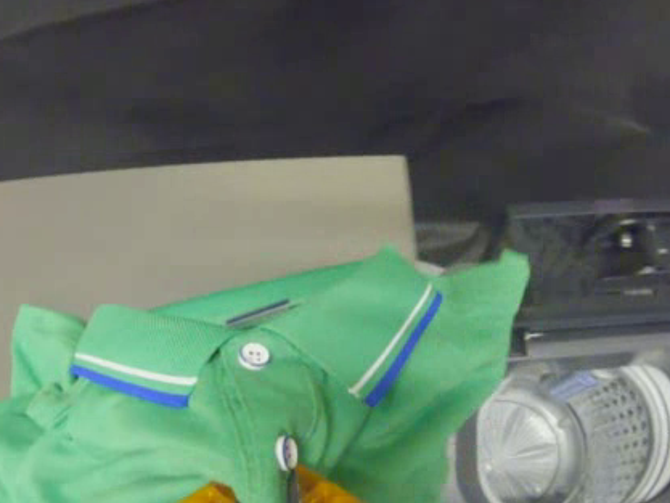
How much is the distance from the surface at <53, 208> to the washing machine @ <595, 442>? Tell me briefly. About 58.0 cm apart.
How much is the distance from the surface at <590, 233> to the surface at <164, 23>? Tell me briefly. About 46.3 cm apart.
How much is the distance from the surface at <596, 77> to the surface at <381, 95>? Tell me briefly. About 32.2 cm apart.
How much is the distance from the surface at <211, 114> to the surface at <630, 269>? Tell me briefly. About 51.7 cm apart.
